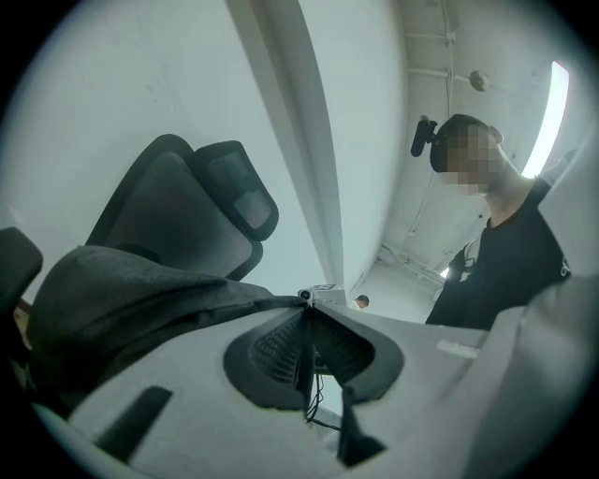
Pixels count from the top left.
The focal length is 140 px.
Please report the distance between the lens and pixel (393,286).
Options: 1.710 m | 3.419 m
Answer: 3.419 m
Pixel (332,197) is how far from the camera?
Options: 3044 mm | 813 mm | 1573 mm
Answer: 813 mm
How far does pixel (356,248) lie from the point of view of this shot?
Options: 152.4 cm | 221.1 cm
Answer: 152.4 cm
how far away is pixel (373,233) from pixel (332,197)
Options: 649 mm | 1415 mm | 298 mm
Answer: 1415 mm
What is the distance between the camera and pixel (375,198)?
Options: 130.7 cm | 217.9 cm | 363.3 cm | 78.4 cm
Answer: 130.7 cm
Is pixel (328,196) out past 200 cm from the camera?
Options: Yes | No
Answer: No
